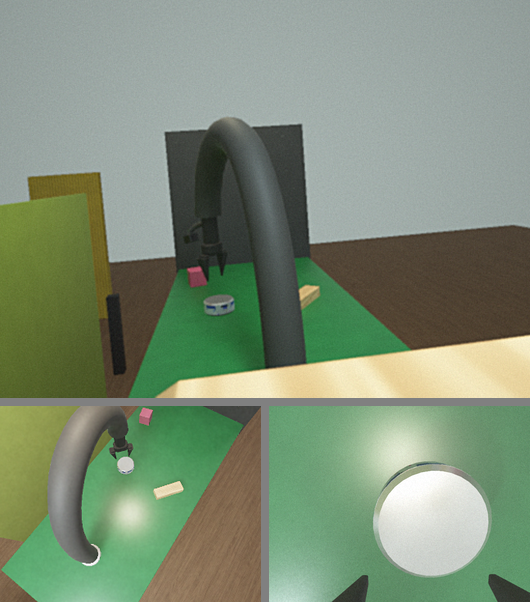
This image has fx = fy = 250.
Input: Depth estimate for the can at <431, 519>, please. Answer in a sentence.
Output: The photo places the can at <431, 519> at a depth of 171 mm.
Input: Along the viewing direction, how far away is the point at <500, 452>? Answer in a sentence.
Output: The estimated depth of the point at <500, 452> from the camera is 195 mm.
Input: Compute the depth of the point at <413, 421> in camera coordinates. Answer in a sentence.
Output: The range from the camera to the point at <413, 421> is 188 mm.
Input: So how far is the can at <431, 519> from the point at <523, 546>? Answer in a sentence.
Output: The distance of the can at <431, 519> from the point at <523, 546> is about 101 mm.
